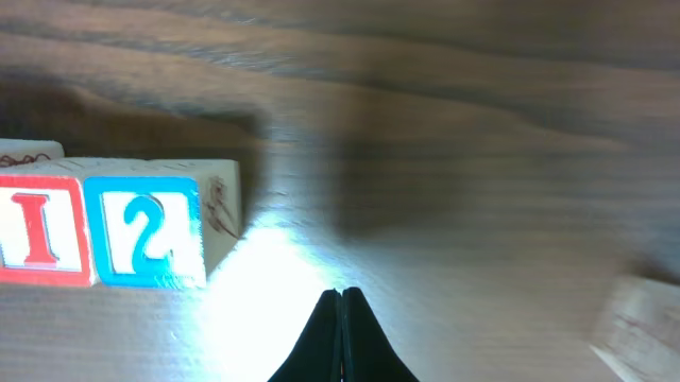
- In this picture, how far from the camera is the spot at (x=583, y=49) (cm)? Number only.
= 9.9
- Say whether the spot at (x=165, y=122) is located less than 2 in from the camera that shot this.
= no
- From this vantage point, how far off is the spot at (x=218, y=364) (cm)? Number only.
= 13.0
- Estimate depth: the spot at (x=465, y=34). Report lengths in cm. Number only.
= 10.0
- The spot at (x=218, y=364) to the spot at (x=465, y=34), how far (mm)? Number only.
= 143
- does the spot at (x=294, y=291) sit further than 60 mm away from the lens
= yes
